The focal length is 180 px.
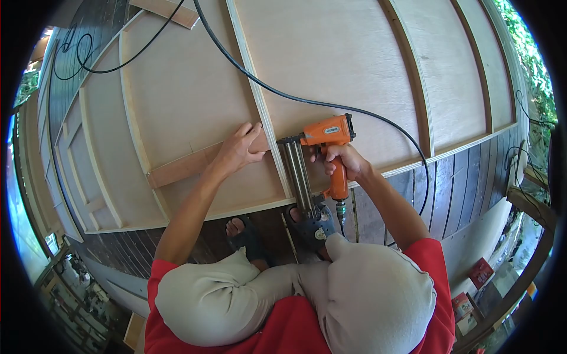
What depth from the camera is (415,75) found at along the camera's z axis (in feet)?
1.170

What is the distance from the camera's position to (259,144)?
1.393ft

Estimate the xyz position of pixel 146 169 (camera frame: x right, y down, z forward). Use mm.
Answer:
(-458, 1, 469)

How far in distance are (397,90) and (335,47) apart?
199 mm

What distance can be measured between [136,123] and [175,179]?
0.836 feet

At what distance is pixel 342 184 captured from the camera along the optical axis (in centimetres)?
41.0

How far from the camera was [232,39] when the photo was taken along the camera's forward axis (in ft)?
1.190

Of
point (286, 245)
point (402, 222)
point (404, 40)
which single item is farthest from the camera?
point (286, 245)

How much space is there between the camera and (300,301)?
0.243 m

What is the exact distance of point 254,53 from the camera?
1.258ft

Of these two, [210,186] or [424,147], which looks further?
[424,147]

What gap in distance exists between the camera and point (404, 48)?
13.22 inches

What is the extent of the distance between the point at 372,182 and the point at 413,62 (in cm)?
36.8

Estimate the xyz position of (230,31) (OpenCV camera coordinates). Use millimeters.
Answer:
(-145, -359, 356)

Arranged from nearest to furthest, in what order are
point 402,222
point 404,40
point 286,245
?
point 402,222 < point 404,40 < point 286,245

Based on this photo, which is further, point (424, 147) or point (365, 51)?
point (424, 147)

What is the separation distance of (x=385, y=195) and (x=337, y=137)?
16.1 centimetres

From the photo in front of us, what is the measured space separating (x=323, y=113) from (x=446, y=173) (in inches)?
19.33

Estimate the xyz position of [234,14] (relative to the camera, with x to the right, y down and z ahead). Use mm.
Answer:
(-130, -394, 321)

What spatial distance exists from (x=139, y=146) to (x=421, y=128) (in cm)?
87.2

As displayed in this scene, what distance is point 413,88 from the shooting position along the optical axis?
0.371 m

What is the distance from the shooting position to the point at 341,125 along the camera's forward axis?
365 millimetres

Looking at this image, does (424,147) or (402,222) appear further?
(424,147)
